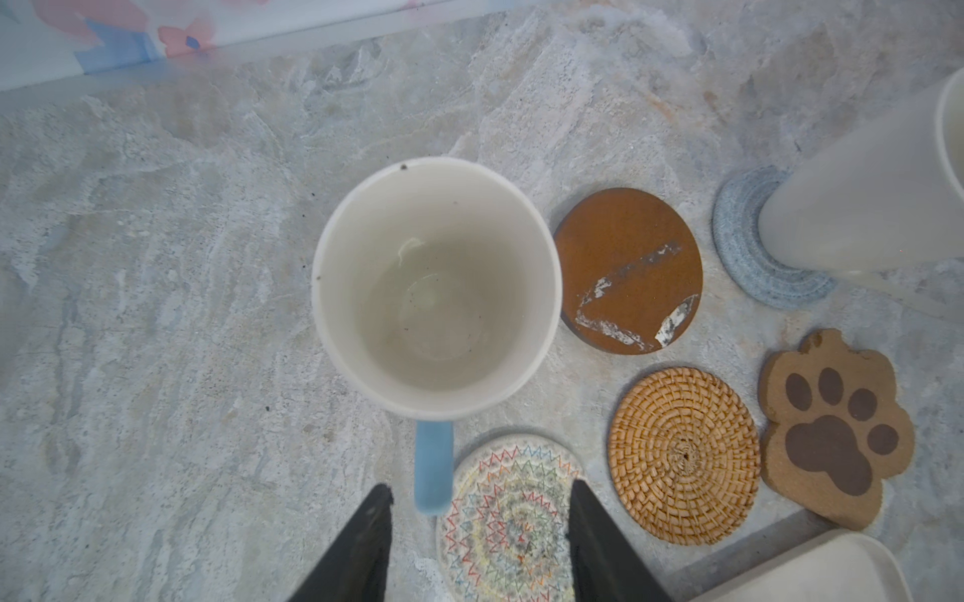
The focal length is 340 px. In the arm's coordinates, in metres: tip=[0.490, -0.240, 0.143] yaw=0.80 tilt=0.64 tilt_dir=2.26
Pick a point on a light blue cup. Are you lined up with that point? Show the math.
Light blue cup: at (413, 235)
Where the gripper would land if it went straight down: (465, 477)
Error right in the picture ≈ -0.021 m
Error up in the picture ≈ 0.089 m
Picture right, in the arm's axes = (cos(yaw), sin(yaw)) = (cos(0.80), sin(0.80)) = (0.697, 0.717)
Picture up, in the arm's axes = (-sin(yaw), cos(yaw)) = (-0.717, 0.697)
Move = error right · picture right + error up · picture up = -0.021 · (0.697, 0.717) + 0.089 · (-0.717, 0.697) = (-0.078, 0.047) m
Goal = tip + move = (0.490, -0.240) + (-0.078, 0.047) = (0.412, -0.193) m
Length of the move = √((-0.078)² + 0.047²) = 0.091 m
Lined up (within 0.02 m)? 0.091 ≥ 0.02, so no
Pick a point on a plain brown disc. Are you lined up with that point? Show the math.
Plain brown disc: at (624, 239)
Where the gripper would land if it went straight down: (465, 477)
Error right in the picture ≈ 0.116 m
Error up in the picture ≈ 0.117 m
Picture right, in the arm's axes = (cos(yaw), sin(yaw)) = (cos(0.80), sin(0.80)) = (0.697, 0.717)
Picture up, in the arm's axes = (-sin(yaw), cos(yaw)) = (-0.717, 0.697)
Move = error right · picture right + error up · picture up = 0.116 · (0.697, 0.717) + 0.117 · (-0.717, 0.697) = (-0.003, 0.165) m
Goal = tip + move = (0.490, -0.240) + (-0.003, 0.165) = (0.487, -0.075) m
Length of the move = √((-0.003)² + 0.165²) = 0.165 m
Lined up (within 0.02 m)? 0.165 ≥ 0.02, so no
